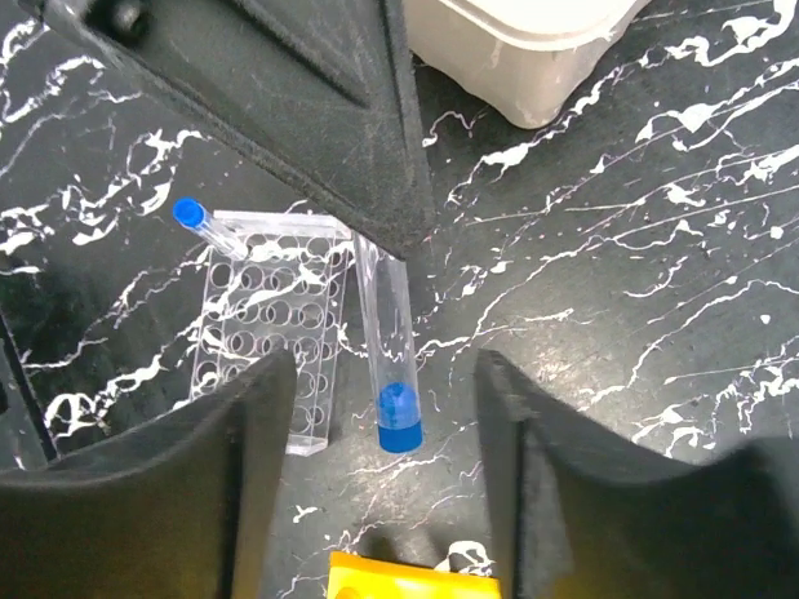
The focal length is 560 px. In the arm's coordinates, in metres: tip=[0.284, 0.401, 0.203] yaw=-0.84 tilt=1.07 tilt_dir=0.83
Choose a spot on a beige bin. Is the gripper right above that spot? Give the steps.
Beige bin: at (514, 34)
Where the gripper would land: (449, 383)
Gap right in the image ≈ 0.040 m
Gap up in the image ≈ 0.117 m
Image right, in the arm's axes = (cos(yaw), sin(yaw)) = (cos(-0.84), sin(-0.84)) = (0.667, -0.745)
Image up, in the arm's axes = (-sin(yaw), cos(yaw)) = (0.745, 0.667)
Move = gap right × image right + gap up × image up = 0.040 × (0.667, -0.745) + 0.117 × (0.745, 0.667) = (0.114, 0.048) m
New position = tip + move = (0.284, 0.401) + (0.114, 0.048) = (0.398, 0.449) m
Length of the move = √(0.114² + 0.048²) = 0.124 m
Lined up (within 0.02 m)? 0.124 ≥ 0.02, so no
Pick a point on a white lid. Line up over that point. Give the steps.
White lid: at (549, 14)
Where the gripper would land: (449, 383)
Gap right in the image ≈ 0.052 m
Gap up in the image ≈ 0.120 m
Image right, in the arm's axes = (cos(yaw), sin(yaw)) = (cos(-0.84), sin(-0.84)) = (0.667, -0.745)
Image up, in the arm's axes = (-sin(yaw), cos(yaw)) = (0.745, 0.667)
Move = gap right × image right + gap up × image up = 0.052 × (0.667, -0.745) + 0.120 × (0.745, 0.667) = (0.124, 0.041) m
New position = tip + move = (0.284, 0.401) + (0.124, 0.041) = (0.408, 0.442) m
Length of the move = √(0.124² + 0.041²) = 0.131 m
Already lined up (within 0.02 m)? 0.131 ≥ 0.02, so no
